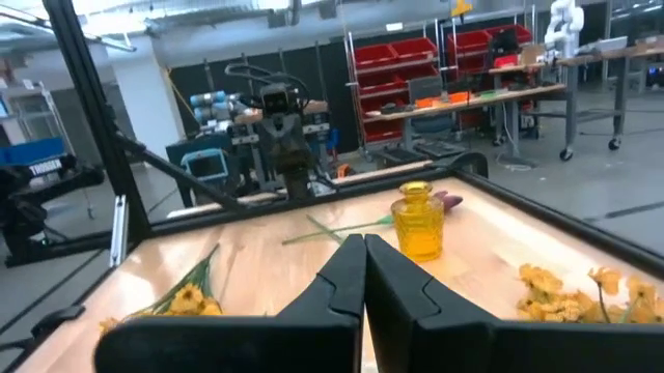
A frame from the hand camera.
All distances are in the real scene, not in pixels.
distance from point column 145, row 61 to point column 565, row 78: 16.7 feet
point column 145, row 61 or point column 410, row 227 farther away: point column 145, row 61
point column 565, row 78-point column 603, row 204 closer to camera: point column 603, row 204
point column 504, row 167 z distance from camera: 10.9 feet
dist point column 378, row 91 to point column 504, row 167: 5.4 feet
